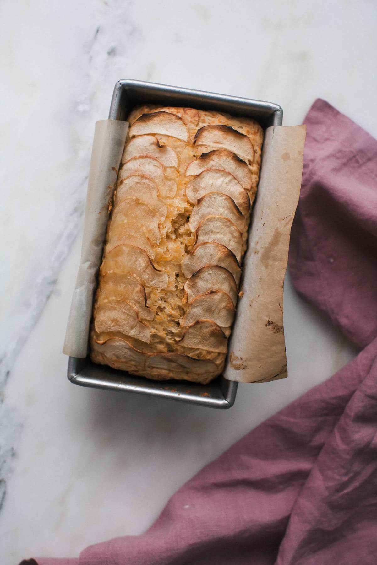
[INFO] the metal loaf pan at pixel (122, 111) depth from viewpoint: 0.500 meters
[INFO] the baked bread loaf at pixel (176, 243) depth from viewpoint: 0.484 meters
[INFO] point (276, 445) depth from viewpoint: 0.555 meters
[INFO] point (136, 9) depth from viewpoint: 0.561 meters
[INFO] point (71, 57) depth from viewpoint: 0.561 meters
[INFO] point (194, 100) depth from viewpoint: 0.497 meters
